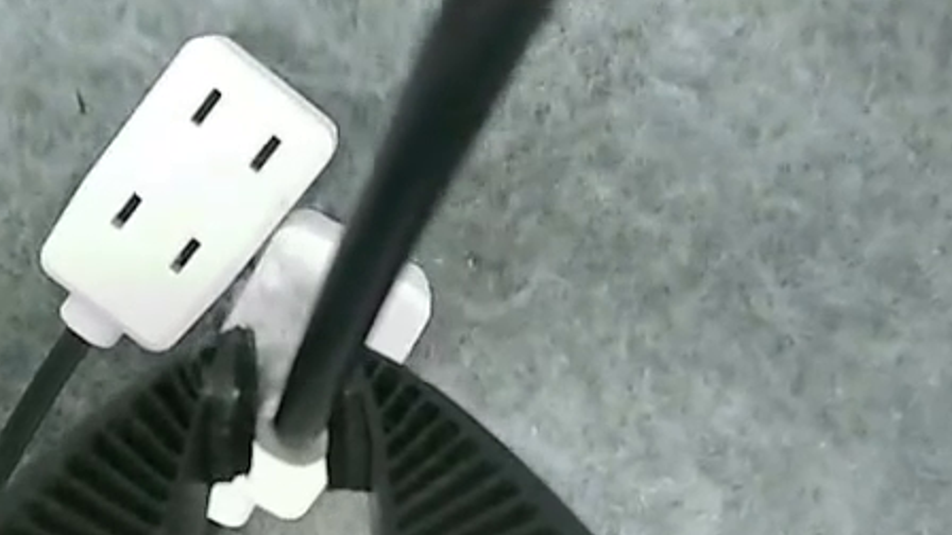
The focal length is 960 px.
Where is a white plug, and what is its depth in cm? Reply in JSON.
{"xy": [224, 147], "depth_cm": 15.5}
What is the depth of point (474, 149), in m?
0.172
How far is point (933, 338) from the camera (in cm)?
17.7
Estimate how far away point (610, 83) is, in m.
0.167
